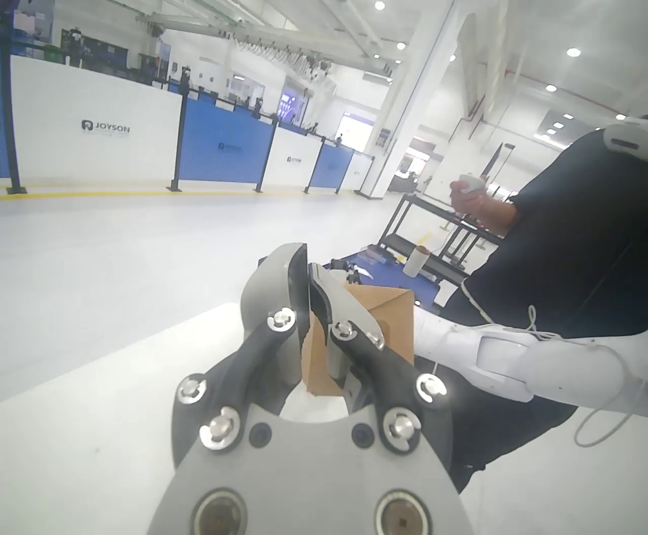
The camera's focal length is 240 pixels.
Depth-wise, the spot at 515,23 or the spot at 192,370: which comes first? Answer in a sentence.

It looks like the spot at 192,370 is nearer.

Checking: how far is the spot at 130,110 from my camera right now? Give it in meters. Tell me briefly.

Roughly 2.29 metres from the viewpoint.

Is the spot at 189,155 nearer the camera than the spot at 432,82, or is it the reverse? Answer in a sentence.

That would be the spot at 189,155.

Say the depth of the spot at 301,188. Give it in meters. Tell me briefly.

Roughly 5.13 metres.

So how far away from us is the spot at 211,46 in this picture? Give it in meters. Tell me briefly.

Somewhere near 4.61 metres.

